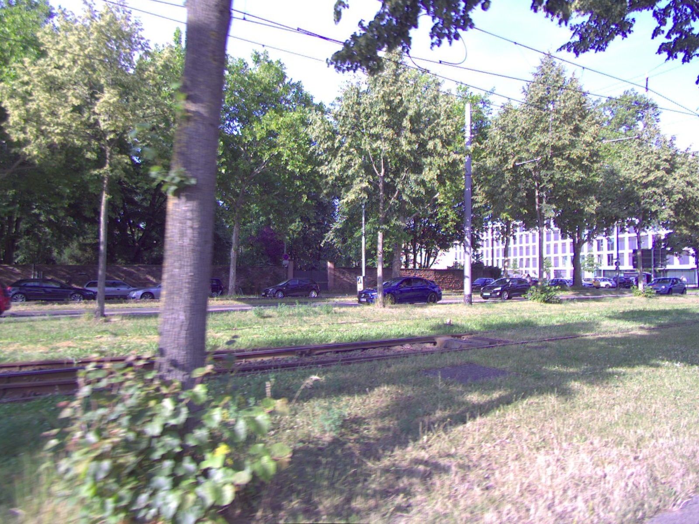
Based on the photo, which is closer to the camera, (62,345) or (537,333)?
(62,345)

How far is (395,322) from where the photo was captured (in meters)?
11.4

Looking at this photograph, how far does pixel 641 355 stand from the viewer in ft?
24.6

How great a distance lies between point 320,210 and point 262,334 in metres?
62.5

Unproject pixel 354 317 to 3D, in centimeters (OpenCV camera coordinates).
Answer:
(11, 155, 1248)

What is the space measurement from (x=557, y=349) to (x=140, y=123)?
7.64 m

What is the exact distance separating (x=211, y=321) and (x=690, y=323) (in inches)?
508

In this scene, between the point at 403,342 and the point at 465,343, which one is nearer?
the point at 465,343

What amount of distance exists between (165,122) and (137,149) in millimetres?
227

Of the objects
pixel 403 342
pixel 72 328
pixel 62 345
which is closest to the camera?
pixel 62 345

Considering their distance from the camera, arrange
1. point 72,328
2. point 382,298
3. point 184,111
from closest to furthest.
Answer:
point 184,111
point 72,328
point 382,298

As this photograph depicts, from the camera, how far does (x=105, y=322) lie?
10.5 m

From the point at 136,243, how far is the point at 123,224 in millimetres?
1848

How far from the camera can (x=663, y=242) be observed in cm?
5302

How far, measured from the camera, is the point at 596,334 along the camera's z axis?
982 centimetres

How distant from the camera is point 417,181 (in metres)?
18.1

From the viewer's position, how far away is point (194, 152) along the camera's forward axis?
2330 millimetres

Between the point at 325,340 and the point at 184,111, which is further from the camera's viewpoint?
the point at 325,340

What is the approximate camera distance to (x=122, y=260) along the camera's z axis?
114 ft

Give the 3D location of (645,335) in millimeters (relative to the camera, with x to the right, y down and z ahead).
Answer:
(6670, 1593, 10117)

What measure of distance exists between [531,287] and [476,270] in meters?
34.9

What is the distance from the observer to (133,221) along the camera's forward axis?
3669 centimetres

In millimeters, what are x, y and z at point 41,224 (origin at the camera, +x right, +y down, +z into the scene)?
(-31562, -3726, 42297)
